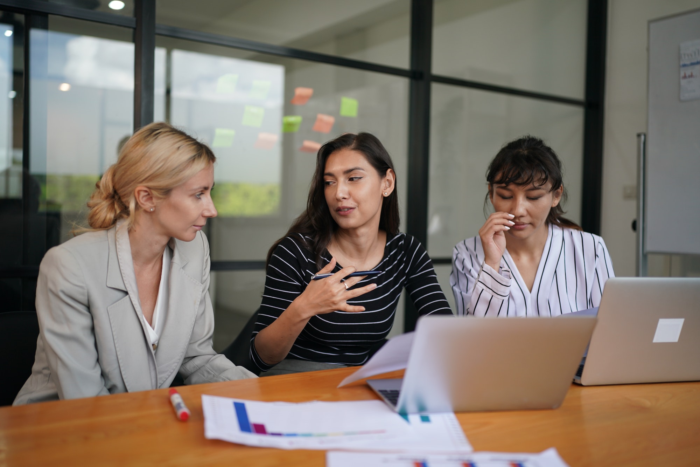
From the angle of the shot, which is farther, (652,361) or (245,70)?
(245,70)

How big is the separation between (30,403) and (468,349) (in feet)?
3.55

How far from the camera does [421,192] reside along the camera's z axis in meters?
3.34

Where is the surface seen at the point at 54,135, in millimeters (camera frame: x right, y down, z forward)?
(-1274, -422, 2350)

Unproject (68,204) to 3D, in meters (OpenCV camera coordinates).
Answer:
(-1.23, -0.13, 2.39)

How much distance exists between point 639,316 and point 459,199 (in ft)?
7.99

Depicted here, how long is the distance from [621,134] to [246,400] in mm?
3752

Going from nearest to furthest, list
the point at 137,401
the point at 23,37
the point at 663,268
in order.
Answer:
1. the point at 137,401
2. the point at 23,37
3. the point at 663,268

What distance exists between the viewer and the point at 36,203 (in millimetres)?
2318

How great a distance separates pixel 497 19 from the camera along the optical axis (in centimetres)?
367

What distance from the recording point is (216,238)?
2783 millimetres

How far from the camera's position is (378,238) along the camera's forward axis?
1915 millimetres

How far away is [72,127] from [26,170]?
0.26m

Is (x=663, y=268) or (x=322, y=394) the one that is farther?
(x=663, y=268)

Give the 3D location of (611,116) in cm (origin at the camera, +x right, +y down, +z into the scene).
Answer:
(192, -86, 400)

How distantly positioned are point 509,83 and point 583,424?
312 cm

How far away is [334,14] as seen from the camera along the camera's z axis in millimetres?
3080

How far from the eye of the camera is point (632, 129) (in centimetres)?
383

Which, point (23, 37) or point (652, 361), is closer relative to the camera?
point (652, 361)

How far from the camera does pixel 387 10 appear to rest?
3.26 metres

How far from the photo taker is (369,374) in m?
1.05

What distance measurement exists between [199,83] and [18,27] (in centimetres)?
78

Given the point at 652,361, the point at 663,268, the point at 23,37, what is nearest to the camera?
the point at 652,361
